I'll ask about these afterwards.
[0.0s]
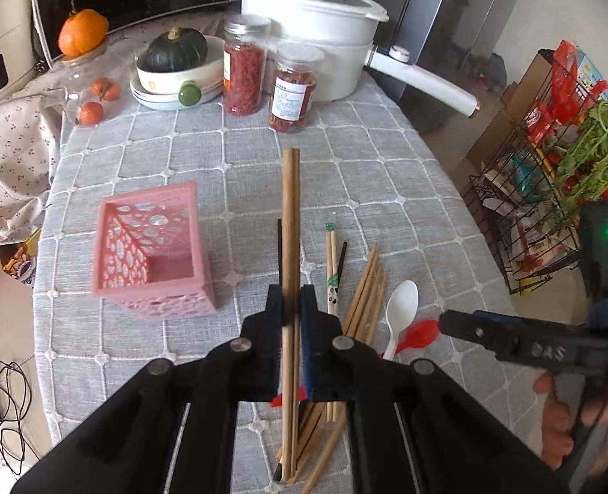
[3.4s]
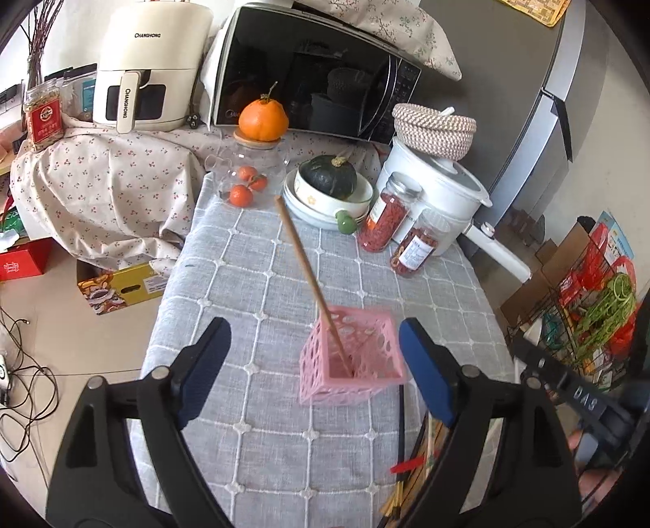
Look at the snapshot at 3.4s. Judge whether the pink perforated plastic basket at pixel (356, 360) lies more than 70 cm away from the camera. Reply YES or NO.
NO
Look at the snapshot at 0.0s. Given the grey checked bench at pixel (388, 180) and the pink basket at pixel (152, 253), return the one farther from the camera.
Comparing how far the grey checked bench at pixel (388, 180) and the pink basket at pixel (152, 253) are from the camera, the farther is the grey checked bench.
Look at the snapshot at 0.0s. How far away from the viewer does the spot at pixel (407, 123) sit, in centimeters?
Looking through the camera, the spot at pixel (407, 123) is about 40.3 cm away.
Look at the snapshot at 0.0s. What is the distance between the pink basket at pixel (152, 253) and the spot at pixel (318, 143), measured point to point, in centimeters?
The distance of the pink basket at pixel (152, 253) from the spot at pixel (318, 143) is about 25.4 cm.
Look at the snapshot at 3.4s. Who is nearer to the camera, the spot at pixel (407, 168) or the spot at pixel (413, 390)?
When the spot at pixel (407, 168) and the spot at pixel (413, 390) are compared by distance to the camera, the closer is the spot at pixel (413, 390).
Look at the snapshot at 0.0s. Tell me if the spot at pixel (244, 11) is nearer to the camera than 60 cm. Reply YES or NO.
YES
